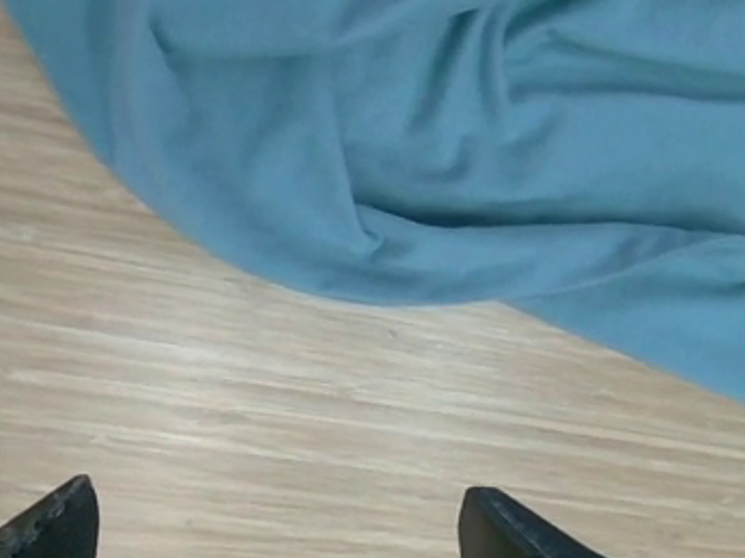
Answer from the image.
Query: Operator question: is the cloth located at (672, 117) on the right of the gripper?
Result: yes
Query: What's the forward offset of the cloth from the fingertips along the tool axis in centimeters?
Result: 19.9 cm
